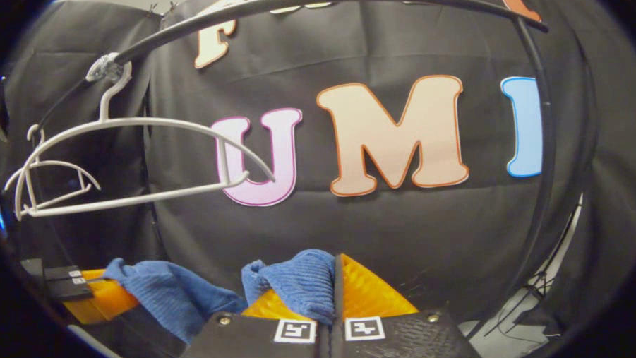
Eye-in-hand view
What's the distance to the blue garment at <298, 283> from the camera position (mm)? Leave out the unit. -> 103
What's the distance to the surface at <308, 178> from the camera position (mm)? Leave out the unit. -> 591
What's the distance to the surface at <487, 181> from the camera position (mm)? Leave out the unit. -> 457
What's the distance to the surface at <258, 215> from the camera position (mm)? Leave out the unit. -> 631
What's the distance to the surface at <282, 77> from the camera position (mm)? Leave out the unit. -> 565
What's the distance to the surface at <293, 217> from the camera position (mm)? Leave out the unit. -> 611
